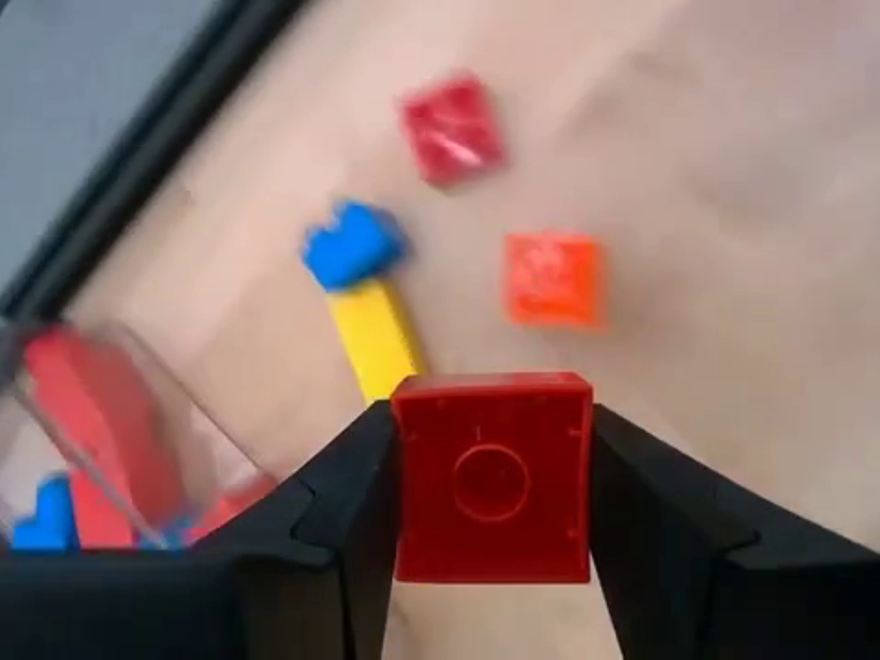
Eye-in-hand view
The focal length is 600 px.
**Need depth of the blue block @ (354, 248) from the camera. [millimeters]**
The camera is 224 millimetres from the blue block @ (354, 248).

**What would you say the width of the small red cube block @ (448, 118) is in millimeters?**
Just about 32 millimetres.

**Width across the orange single-stud brick @ (554, 259), please. [millimeters]**
Just about 33 millimetres.

**How far is the orange single-stud brick @ (554, 259) from where the picture was taken in millimeters?**
It's about 215 millimetres away.

**Judging from the image, how far is the blue block @ (354, 248) from the small red cube block @ (448, 118) in millimeters?**
approx 62 millimetres

